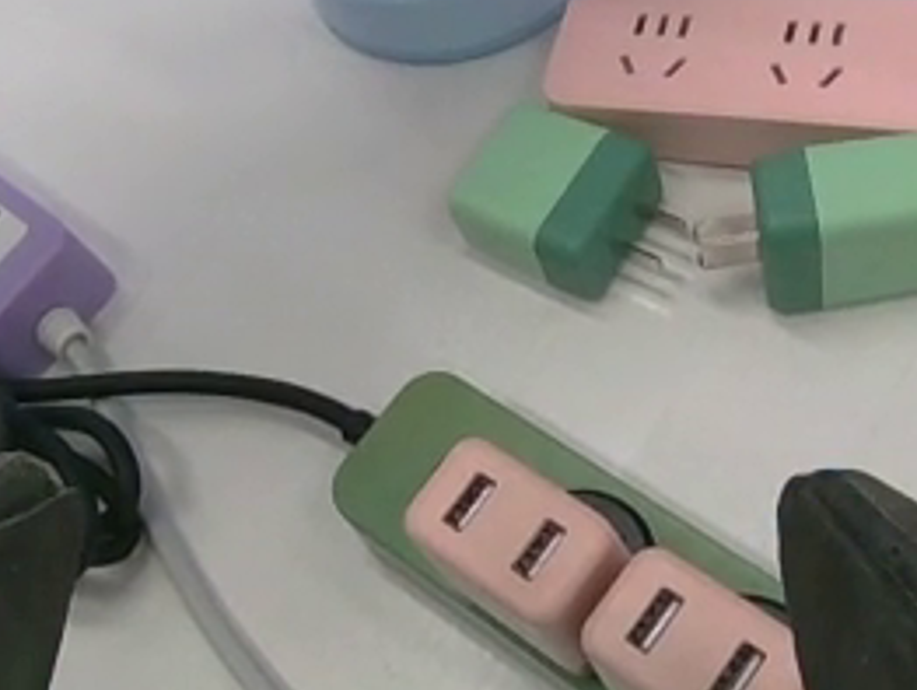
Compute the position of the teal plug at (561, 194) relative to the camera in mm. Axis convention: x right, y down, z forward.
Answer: [31, -34, 365]
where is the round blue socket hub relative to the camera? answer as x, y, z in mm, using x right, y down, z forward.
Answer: [-12, -97, 412]
